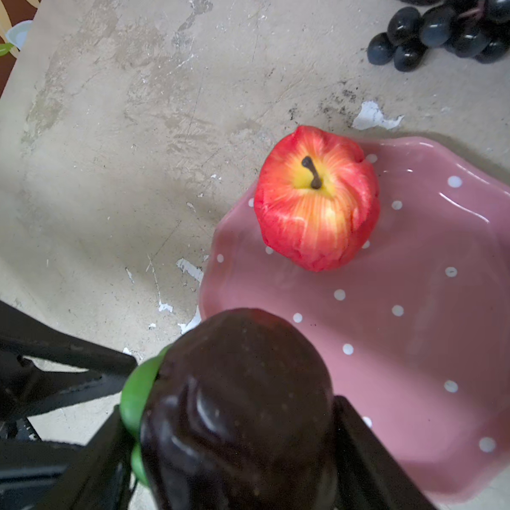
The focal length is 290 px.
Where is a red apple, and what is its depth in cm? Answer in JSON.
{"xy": [315, 198], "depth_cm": 13.5}
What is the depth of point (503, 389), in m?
0.14
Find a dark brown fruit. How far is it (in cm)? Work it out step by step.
Pixel: (239, 388)
Endpoints: (144, 409), (333, 409)
Size in pixels = 333 − 144 = 189 px
Actual size ≈ 5.0 cm
Distance from the camera = focal length × actual size / size in pixels = 290 × 5.0 / 189 = 7.7 cm
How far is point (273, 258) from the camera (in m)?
0.21
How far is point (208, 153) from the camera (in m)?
0.26
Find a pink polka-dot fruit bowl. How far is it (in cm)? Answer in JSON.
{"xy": [437, 309], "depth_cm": 16.2}
